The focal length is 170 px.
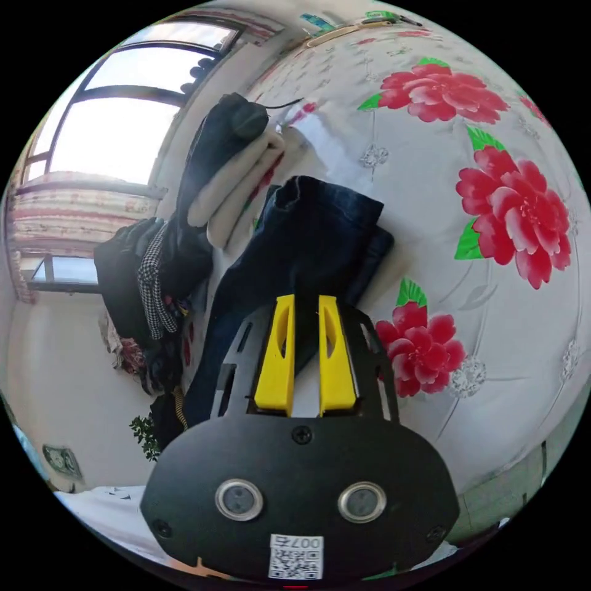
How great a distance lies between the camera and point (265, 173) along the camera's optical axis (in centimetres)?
29.1

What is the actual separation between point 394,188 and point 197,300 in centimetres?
53.7

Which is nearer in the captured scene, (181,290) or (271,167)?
(271,167)

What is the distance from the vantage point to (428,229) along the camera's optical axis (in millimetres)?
114

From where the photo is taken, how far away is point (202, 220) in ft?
1.105

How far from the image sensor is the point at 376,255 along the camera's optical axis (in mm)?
141

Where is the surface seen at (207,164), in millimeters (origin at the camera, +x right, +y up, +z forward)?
(-170, 265, 243)

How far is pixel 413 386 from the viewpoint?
0.117 m

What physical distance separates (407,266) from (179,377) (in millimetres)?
1183

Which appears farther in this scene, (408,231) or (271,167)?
(271,167)

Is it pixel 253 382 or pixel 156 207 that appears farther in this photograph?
pixel 156 207

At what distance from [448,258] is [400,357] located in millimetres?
91

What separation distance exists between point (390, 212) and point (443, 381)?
0.155 meters

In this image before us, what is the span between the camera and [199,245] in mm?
431

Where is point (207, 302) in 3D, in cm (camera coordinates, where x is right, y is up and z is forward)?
(-25.8, 0.0, 46.7)

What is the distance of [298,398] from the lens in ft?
0.665

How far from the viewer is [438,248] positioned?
11.0 centimetres

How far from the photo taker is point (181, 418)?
709 mm

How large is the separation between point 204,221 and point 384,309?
405 millimetres

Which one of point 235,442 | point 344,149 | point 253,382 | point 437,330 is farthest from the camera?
point 344,149

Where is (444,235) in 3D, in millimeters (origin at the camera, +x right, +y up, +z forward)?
(121, 55, 105)

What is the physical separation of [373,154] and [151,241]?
0.602 meters

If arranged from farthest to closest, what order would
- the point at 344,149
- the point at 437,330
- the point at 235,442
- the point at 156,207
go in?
the point at 156,207 > the point at 344,149 > the point at 437,330 > the point at 235,442
